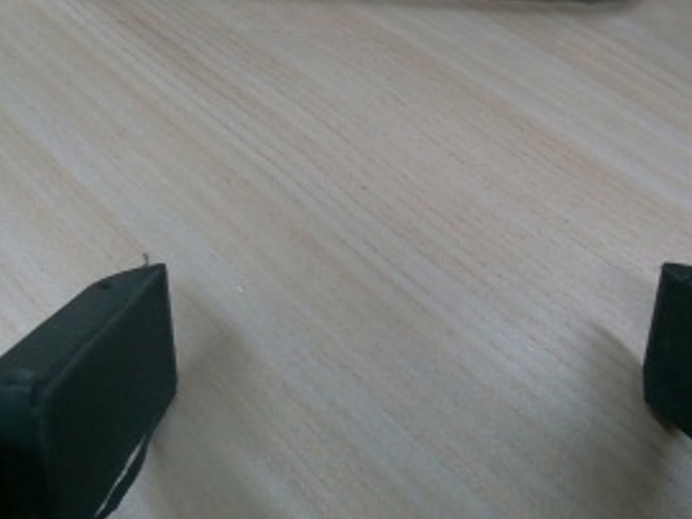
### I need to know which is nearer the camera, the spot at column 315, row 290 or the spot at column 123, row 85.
spot at column 315, row 290

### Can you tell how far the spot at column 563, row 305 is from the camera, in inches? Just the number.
4.2

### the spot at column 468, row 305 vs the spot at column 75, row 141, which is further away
spot at column 75, row 141

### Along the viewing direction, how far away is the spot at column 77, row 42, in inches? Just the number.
5.7

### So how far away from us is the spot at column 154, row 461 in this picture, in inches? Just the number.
3.8

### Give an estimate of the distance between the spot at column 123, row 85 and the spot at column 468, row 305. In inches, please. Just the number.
3.9

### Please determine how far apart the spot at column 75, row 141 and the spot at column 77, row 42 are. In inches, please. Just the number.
1.3

